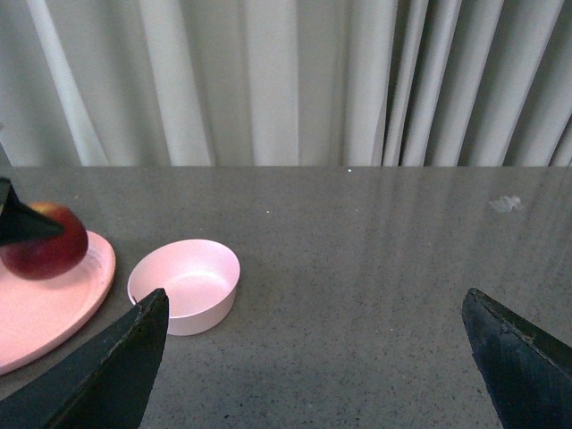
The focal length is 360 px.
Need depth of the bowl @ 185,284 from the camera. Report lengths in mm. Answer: Roughly 430 millimetres.
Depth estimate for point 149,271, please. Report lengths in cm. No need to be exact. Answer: Roughly 41 centimetres.
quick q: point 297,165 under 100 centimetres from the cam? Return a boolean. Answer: True
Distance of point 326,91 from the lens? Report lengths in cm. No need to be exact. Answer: Roughly 64 centimetres.
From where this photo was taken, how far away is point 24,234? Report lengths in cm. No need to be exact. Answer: Roughly 32 centimetres.
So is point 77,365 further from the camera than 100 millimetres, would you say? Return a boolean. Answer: False
